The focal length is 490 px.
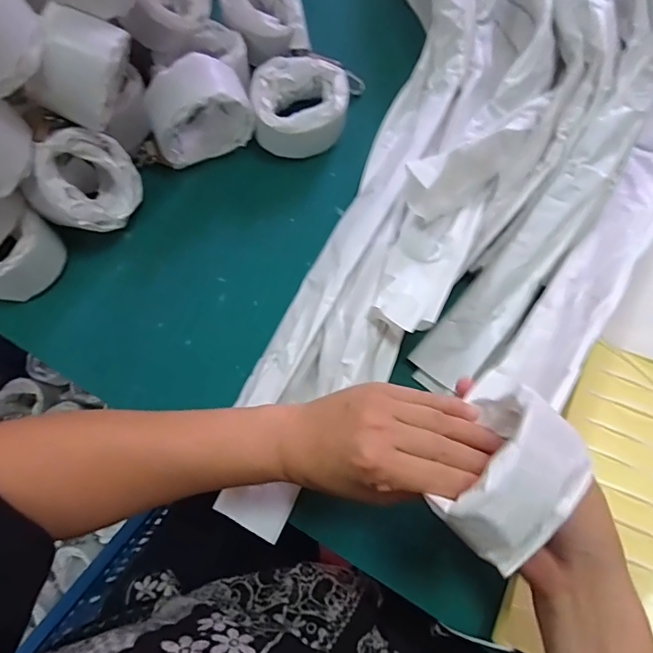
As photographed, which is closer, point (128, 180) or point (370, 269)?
point (370, 269)

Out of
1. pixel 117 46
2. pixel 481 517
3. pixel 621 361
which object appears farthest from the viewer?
pixel 621 361

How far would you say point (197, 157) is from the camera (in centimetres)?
50.9

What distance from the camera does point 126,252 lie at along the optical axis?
1.587ft

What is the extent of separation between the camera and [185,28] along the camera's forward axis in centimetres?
49.3

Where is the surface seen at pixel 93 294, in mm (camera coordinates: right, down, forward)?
(-232, -32, 484)

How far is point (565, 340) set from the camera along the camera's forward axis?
14.56 inches

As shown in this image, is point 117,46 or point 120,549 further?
point 120,549

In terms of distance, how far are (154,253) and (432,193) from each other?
27.2 centimetres

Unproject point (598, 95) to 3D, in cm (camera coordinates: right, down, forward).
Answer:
(24.6, -20.8, 44.1)

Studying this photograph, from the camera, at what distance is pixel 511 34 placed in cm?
56.1

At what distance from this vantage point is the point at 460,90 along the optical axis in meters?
0.479

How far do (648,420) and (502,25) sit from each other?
460mm

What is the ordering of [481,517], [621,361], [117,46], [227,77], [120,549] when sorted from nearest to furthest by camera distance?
1. [481,517]
2. [117,46]
3. [621,361]
4. [227,77]
5. [120,549]

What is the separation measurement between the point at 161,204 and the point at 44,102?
0.135 meters

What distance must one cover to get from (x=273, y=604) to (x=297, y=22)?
58.8 centimetres

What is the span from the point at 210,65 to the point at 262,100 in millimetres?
57

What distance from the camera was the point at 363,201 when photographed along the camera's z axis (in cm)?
44.7

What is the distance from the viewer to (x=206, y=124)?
506mm

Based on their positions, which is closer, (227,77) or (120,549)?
(227,77)

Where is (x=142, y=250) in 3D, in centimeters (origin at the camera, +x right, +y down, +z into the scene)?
(-18.3, -7.6, 48.4)

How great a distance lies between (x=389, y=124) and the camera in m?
0.495

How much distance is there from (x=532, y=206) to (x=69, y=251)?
17.35 inches
